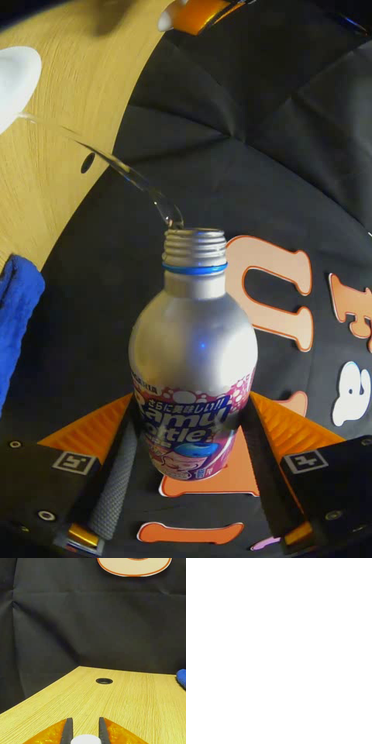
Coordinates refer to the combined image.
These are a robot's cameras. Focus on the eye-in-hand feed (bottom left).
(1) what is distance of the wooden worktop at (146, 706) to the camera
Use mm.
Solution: 397 millimeters
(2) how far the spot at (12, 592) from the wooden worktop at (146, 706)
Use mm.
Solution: 663 millimeters
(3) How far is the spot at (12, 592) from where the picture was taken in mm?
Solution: 599 millimeters
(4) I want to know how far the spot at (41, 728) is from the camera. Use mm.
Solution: 275 millimeters
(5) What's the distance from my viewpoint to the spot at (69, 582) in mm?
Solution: 626 millimeters
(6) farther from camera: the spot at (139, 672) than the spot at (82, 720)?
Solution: yes
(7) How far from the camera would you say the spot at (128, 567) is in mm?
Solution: 552 millimeters
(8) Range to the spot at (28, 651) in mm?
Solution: 687 millimeters
